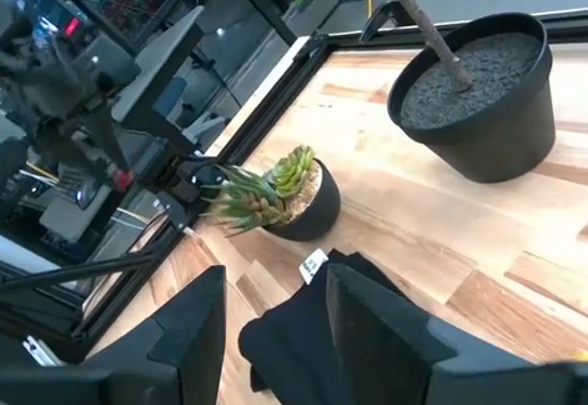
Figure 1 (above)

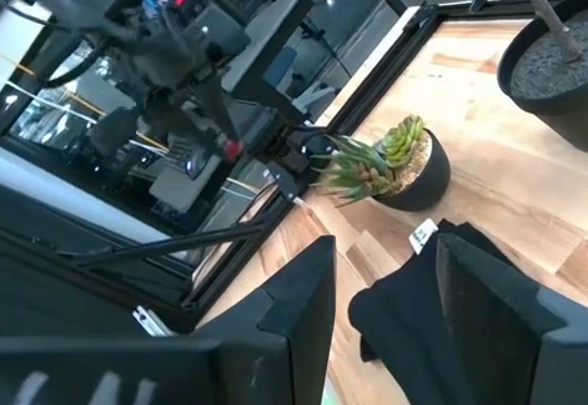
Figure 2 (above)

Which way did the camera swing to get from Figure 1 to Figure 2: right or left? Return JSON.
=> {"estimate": "left"}
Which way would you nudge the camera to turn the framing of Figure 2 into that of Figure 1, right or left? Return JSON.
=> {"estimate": "right"}
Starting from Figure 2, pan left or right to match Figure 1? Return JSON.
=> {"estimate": "right"}
